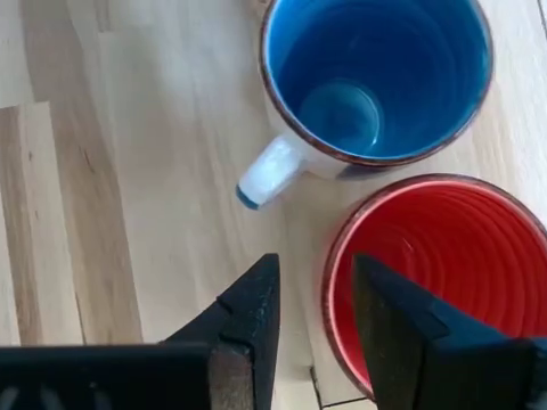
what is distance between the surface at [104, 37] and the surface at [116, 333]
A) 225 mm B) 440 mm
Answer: A
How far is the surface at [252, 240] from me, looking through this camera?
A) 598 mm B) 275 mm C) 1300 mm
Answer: B
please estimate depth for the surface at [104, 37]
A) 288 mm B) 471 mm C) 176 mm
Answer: A
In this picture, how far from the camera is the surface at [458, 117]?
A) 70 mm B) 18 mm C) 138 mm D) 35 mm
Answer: C
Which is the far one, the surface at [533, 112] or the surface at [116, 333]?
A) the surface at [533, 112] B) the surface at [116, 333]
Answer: B
